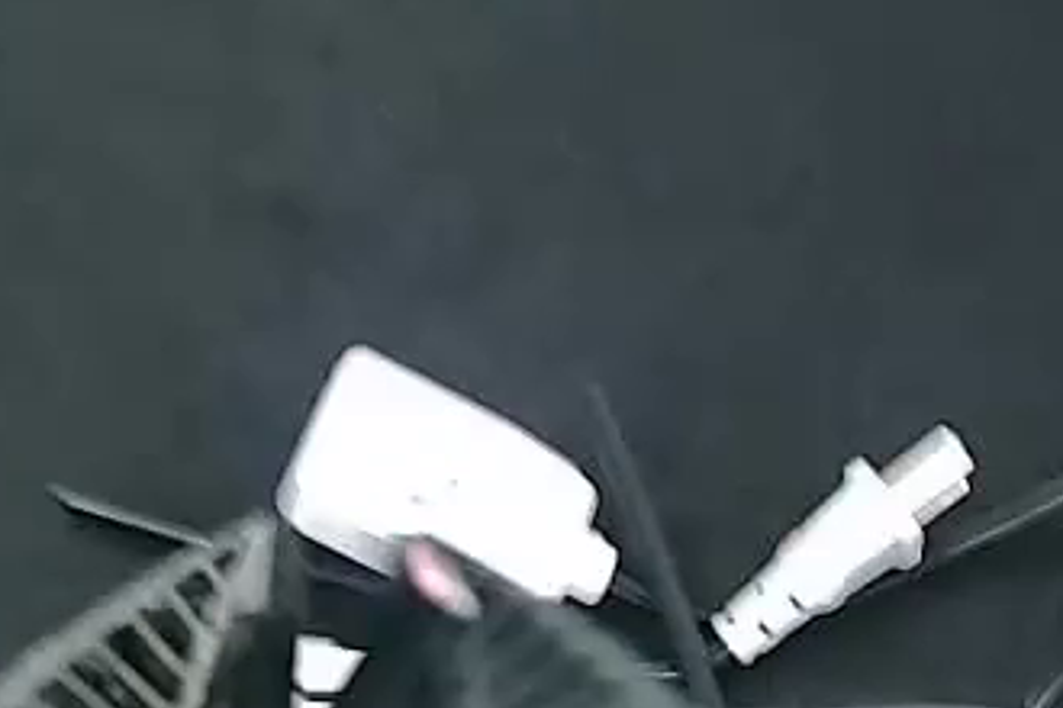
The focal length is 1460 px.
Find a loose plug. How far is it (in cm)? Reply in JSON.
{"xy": [839, 513], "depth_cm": 25.8}
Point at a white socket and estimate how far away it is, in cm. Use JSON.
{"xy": [433, 474], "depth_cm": 25.4}
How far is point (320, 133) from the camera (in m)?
0.302
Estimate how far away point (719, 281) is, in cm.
28.7
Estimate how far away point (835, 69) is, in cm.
30.6
